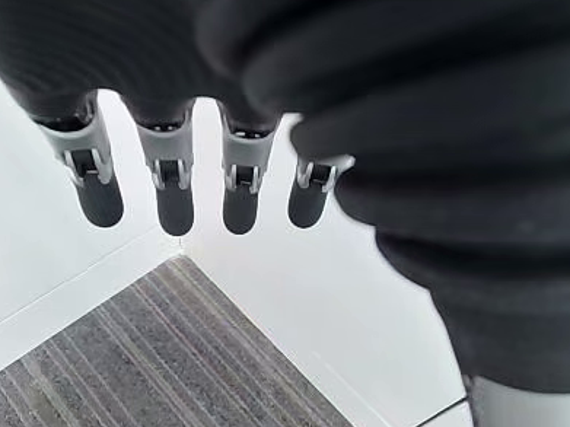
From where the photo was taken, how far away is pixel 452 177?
58mm

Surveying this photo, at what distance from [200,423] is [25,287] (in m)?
0.28

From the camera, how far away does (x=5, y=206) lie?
41.6 centimetres

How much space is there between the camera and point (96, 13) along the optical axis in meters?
0.07

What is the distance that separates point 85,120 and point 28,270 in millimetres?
461

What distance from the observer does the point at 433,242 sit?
67 mm

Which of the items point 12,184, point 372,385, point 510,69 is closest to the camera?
point 510,69

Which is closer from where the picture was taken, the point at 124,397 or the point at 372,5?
the point at 372,5

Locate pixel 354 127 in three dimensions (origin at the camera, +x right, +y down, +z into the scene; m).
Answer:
(0.010, -0.012, 0.063)

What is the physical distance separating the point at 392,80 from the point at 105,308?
0.70 m

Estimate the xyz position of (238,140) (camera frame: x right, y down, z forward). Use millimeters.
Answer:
(-16, -25, 159)

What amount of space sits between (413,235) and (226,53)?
1.53 inches

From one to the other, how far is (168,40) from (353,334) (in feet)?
1.43

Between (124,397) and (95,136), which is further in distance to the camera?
(124,397)

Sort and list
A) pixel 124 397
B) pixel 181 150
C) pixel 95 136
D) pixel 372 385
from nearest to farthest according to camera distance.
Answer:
pixel 95 136
pixel 181 150
pixel 372 385
pixel 124 397

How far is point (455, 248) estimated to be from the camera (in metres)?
0.06

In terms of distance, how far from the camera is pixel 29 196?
42.8 centimetres

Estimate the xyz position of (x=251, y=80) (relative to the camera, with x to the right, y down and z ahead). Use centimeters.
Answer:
(-0.5, -2.0, 7.0)

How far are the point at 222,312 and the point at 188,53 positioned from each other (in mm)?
636

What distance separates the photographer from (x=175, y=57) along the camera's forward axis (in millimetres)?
78

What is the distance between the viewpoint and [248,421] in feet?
1.92

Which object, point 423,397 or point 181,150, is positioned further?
point 423,397

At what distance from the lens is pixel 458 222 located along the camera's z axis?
59 mm
